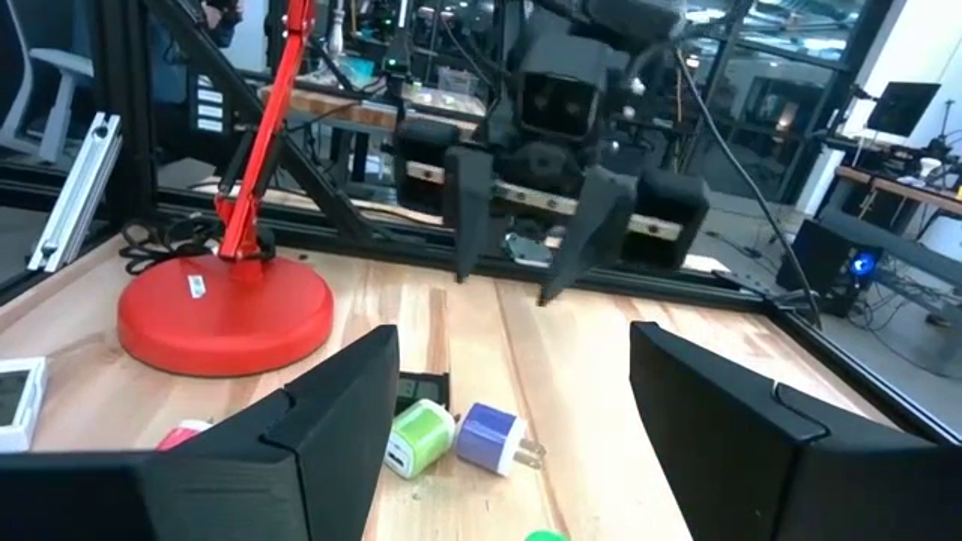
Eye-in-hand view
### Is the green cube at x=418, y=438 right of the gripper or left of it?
Left

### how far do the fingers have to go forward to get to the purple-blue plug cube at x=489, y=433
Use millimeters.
About 138mm

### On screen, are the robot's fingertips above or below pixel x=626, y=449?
Above

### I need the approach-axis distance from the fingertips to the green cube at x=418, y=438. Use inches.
About 5.0in

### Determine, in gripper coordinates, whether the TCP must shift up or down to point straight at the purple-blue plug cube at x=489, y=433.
Down

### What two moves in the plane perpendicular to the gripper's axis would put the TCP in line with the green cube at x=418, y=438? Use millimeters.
44mm left and 130mm down

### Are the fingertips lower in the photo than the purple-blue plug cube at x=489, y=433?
No

